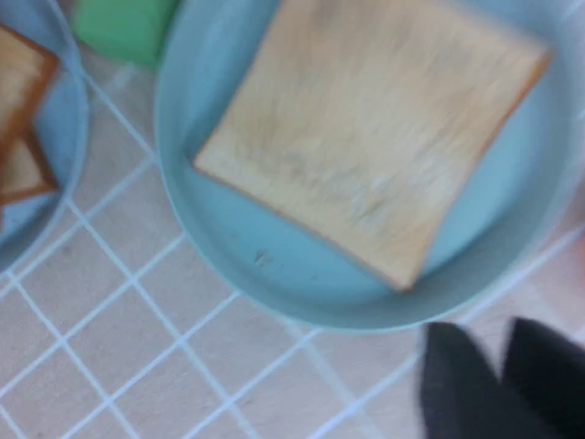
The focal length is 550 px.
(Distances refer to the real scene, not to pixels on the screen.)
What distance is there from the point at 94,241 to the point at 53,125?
0.060 meters

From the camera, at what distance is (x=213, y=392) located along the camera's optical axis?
0.892ft

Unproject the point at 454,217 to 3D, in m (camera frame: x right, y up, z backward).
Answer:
(0.075, 0.001, -0.258)

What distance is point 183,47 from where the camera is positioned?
254 mm

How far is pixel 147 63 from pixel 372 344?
17.2cm

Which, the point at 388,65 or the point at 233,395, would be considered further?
the point at 233,395

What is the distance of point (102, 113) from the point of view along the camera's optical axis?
274 millimetres

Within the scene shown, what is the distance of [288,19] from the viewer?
9.21 inches

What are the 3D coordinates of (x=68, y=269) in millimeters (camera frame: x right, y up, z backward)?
(-115, -26, -278)

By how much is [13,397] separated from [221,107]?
0.601 ft

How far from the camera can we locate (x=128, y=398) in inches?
10.82

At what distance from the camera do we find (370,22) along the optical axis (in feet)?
0.747

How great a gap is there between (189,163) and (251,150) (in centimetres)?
3.9

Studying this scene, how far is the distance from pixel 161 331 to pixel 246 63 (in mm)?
138

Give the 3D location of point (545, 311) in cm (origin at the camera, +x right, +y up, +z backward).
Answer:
(11.7, -4.3, -26.1)

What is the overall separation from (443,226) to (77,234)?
0.181 m

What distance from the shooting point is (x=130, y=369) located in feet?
0.902

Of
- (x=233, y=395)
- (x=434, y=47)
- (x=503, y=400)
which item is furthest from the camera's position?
(x=233, y=395)

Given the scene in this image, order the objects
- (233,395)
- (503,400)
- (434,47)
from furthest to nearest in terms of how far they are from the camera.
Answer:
(233,395)
(434,47)
(503,400)

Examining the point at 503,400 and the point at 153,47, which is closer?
the point at 503,400

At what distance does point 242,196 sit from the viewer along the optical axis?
26.5 centimetres

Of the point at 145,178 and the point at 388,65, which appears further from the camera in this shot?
the point at 145,178

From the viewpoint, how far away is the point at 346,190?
0.765ft
